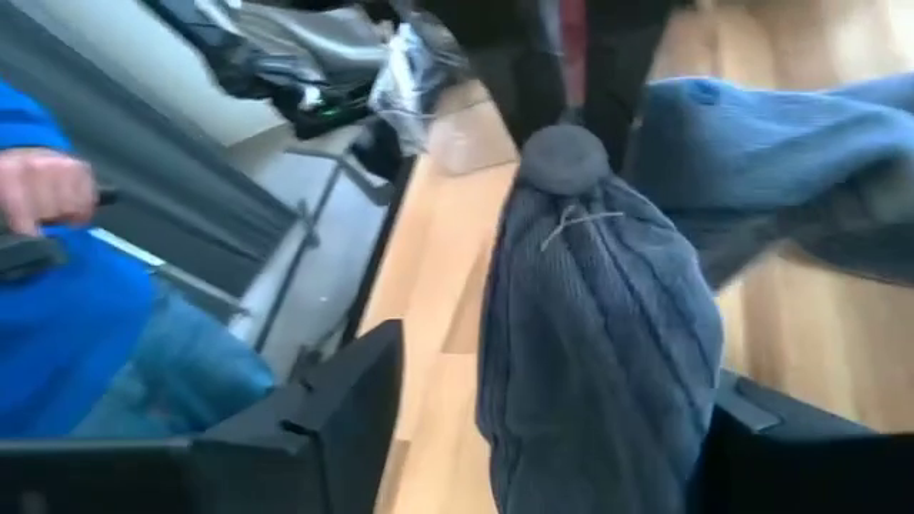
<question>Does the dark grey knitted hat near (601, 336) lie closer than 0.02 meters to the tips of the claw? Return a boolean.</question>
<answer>False</answer>
